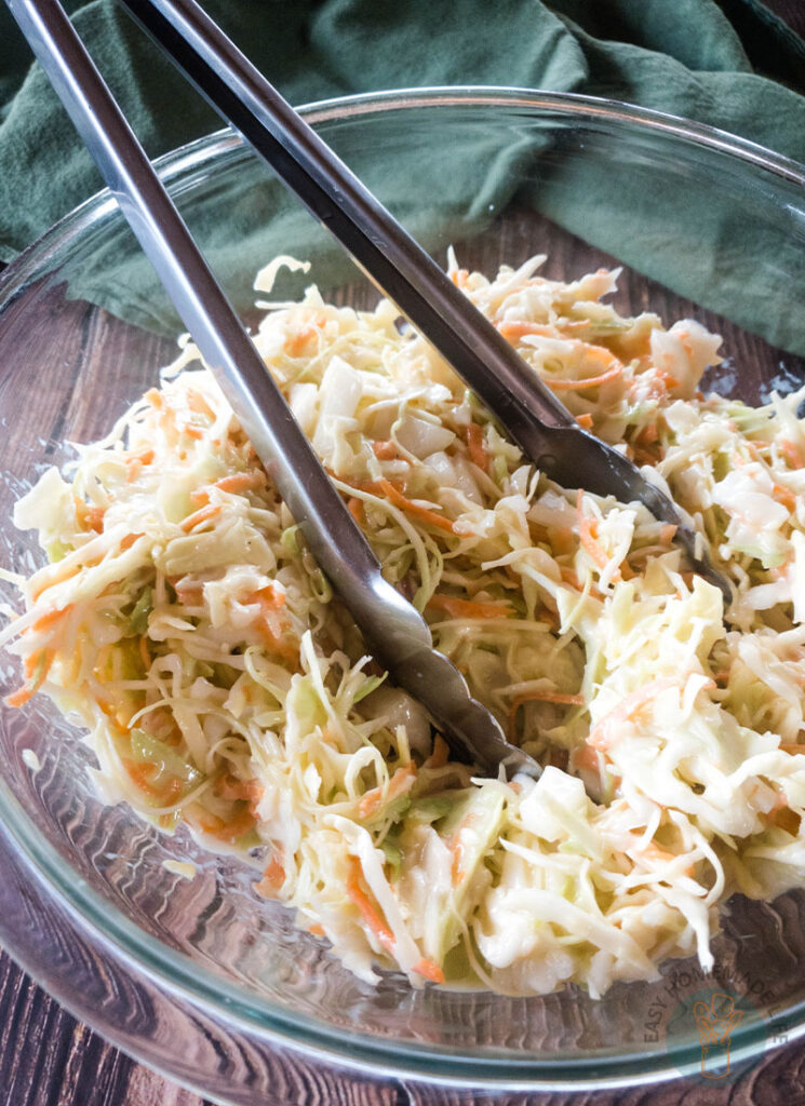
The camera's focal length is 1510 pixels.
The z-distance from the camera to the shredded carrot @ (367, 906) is 16.3 inches.
